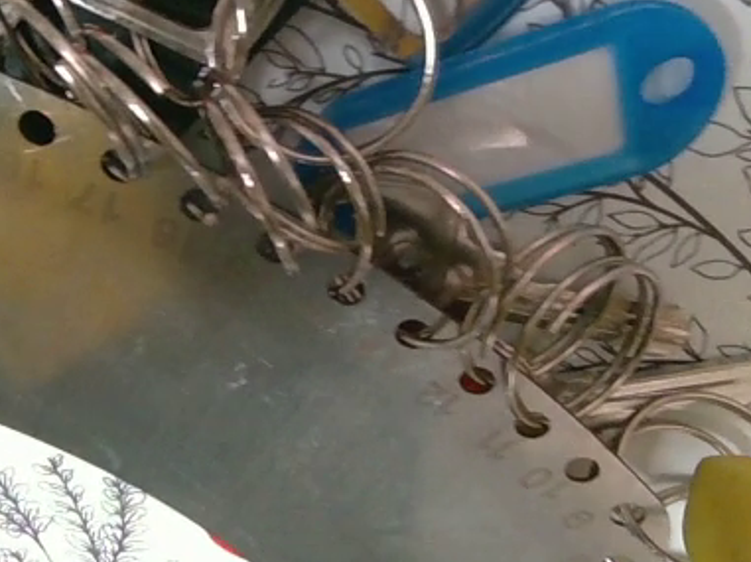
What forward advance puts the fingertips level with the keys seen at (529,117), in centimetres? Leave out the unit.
1.6

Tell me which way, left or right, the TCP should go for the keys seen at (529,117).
right

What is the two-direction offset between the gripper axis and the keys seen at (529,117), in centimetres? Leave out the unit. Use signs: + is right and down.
[2.6, -4.3]

